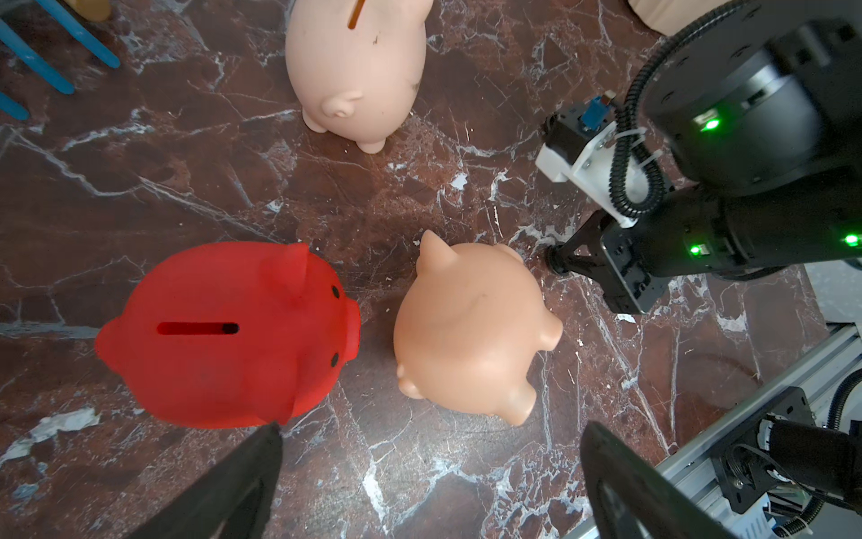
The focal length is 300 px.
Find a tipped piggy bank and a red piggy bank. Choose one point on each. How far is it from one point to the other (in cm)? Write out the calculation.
Tipped piggy bank: pixel (470, 331), depth ≈ 18.1 cm
Red piggy bank: pixel (223, 336), depth ≈ 13.8 cm
Difference in the image plane ≈ 11.9 cm
Depth difference = 18.1 - 13.8 = 4.3 cm
Distance = sqrt(difference in the image plane^2 + depth difference^2) = sqrt(11.9^2 + 4.3^2) = 12.7 cm
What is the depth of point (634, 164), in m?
0.212
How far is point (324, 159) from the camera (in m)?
0.269
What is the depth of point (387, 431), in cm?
25.0
